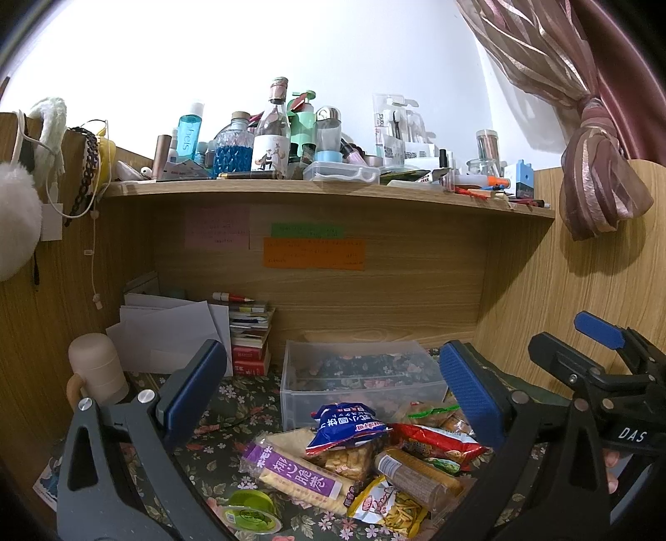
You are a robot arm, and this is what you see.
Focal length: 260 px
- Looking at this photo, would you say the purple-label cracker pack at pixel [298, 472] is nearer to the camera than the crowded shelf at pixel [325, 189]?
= Yep
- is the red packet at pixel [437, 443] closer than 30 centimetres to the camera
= Yep
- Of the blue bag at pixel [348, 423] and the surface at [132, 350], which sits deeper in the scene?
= surface at [132, 350]
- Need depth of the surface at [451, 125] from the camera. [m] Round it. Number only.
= 0.51
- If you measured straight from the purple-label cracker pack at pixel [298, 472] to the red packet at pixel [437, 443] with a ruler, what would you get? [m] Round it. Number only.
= 0.15
